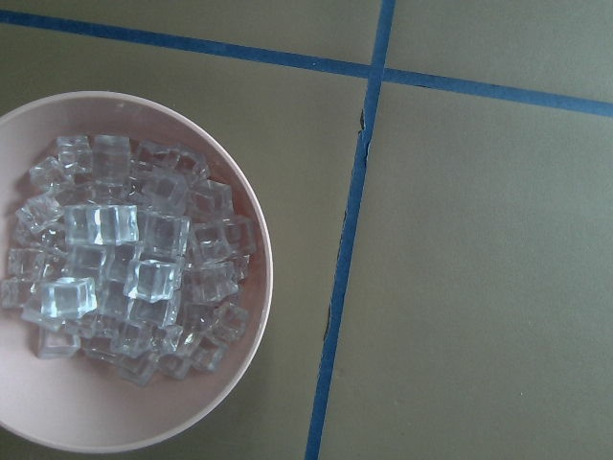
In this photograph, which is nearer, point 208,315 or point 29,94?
point 208,315

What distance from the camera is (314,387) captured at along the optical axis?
340mm

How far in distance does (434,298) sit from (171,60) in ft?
0.890

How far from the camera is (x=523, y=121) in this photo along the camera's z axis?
1.089ft

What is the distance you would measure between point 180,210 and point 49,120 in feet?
0.301

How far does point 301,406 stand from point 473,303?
6.04 inches

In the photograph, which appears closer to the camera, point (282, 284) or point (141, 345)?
point (141, 345)

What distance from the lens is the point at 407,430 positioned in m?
0.338

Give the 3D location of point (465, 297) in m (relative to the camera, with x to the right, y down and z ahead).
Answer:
(0.119, 0.052, 0.336)

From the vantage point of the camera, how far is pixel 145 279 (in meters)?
0.279

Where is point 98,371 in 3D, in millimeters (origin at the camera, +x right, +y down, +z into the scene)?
(-145, 99, 307)

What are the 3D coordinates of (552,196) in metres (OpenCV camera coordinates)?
(0.184, -0.024, 0.332)

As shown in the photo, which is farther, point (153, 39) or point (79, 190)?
point (153, 39)

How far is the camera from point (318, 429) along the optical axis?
0.340m

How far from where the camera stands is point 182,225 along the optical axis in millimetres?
287

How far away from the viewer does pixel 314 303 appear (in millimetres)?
339

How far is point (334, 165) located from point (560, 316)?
0.205 m

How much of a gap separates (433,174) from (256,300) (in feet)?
0.534

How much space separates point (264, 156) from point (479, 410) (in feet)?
0.830

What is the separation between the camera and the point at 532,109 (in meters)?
0.332

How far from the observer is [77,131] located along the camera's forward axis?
0.925 feet
